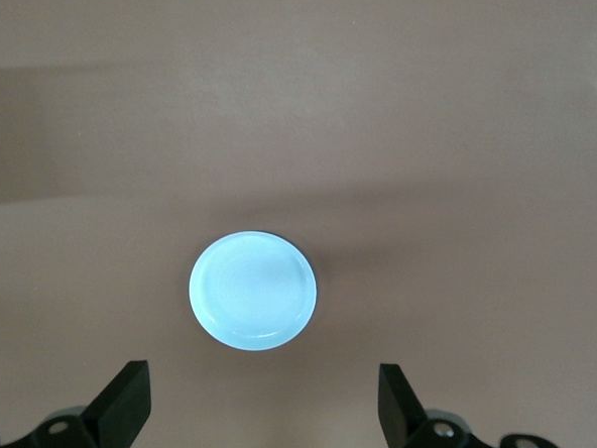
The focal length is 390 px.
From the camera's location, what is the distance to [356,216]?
0.559 meters

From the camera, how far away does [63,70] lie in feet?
1.693

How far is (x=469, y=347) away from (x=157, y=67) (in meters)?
0.608

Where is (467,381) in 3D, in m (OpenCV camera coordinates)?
(0.268, 0.250, 0.612)

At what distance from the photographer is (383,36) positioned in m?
0.510

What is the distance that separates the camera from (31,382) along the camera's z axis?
24.03 inches

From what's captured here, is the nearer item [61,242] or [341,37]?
[341,37]

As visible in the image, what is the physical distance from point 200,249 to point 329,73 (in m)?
0.304

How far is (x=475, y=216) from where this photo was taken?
55.9 centimetres

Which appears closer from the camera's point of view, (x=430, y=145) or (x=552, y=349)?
(x=430, y=145)

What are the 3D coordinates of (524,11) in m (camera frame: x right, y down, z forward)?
(0.290, -0.272, 0.505)

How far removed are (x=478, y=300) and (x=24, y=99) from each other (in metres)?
0.704

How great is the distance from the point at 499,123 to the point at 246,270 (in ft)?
1.338

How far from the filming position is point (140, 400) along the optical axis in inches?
5.56

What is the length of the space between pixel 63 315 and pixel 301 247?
381 millimetres

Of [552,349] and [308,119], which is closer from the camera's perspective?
[308,119]

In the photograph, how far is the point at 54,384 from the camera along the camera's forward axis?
61.1 centimetres

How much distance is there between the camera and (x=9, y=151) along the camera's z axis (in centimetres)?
53.8

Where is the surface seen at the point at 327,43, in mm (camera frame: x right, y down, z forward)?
(37, -235, 511)

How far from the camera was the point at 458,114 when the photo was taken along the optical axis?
0.530 m

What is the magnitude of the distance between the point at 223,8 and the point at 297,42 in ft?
0.343
